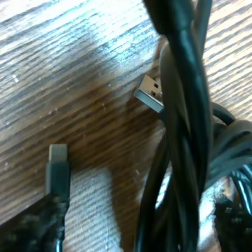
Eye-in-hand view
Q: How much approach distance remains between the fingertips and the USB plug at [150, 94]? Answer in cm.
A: about 2.8 centimeters
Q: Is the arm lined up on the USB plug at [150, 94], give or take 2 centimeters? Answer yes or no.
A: no
